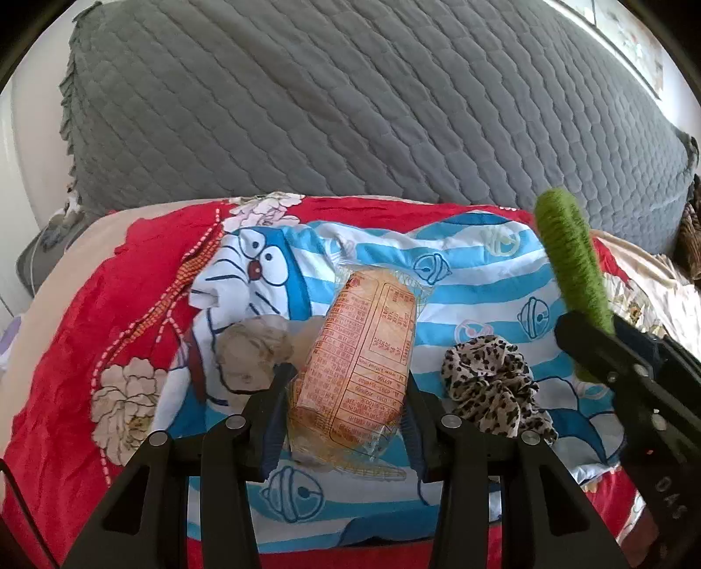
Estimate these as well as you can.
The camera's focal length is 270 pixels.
Query: how wide would u say the orange plastic-wrapped snack packet is
Give it in centimeters.
Result: 4.1 cm
Query: Tell me which of the orange plastic-wrapped snack packet and the blue-striped cartoon cloth is more distant from the lens.
Result: the blue-striped cartoon cloth
Query: Please compute the straight-line distance between the orange plastic-wrapped snack packet located at x=359, y=363 and the blue-striped cartoon cloth located at x=473, y=280. Give it in centimeters.
Result: 18.1 cm
